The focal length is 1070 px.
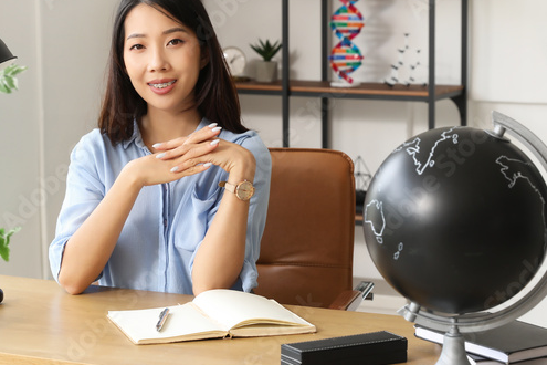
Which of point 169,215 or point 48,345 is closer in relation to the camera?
point 48,345

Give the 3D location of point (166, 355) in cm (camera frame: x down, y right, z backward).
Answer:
(27, -17, -169)

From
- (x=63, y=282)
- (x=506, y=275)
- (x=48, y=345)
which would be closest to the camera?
(x=506, y=275)

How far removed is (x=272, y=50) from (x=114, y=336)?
285 centimetres

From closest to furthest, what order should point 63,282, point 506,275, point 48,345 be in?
point 506,275 → point 48,345 → point 63,282

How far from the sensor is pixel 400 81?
4456mm

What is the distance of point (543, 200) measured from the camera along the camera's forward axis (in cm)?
145

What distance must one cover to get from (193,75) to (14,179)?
1509 mm

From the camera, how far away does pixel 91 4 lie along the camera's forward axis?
13.0ft

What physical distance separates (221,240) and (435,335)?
0.54 meters

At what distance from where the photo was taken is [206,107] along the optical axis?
2.31 metres

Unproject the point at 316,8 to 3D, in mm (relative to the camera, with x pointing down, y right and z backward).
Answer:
(-743, 182, -4603)

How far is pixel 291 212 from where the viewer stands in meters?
2.69

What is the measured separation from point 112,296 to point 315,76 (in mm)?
2663

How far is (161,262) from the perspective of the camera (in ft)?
7.43

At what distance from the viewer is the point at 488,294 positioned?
1.45 metres

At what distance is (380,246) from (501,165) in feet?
0.63

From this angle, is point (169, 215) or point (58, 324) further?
point (169, 215)

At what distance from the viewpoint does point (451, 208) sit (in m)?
1.41

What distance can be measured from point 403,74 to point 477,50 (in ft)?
1.01

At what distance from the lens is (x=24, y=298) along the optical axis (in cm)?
207

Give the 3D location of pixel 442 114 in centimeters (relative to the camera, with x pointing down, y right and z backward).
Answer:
(-28, 69, -449)

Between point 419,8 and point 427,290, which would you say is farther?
point 419,8
